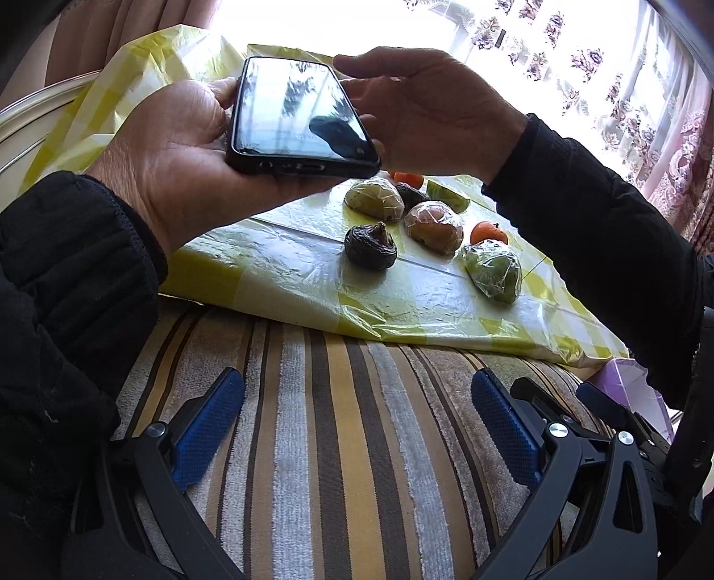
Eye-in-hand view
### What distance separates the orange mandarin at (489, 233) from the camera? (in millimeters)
The depth is 265 millimeters.

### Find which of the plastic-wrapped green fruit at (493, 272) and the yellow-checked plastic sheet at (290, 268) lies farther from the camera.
The plastic-wrapped green fruit.

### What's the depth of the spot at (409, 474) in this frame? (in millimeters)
About 97 millimeters from the camera.

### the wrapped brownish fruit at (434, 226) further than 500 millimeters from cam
No.

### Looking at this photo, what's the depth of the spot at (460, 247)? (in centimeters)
Somewhere near 27.9 centimeters.

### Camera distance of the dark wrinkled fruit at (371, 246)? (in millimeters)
Roughly 186 millimeters from the viewpoint.

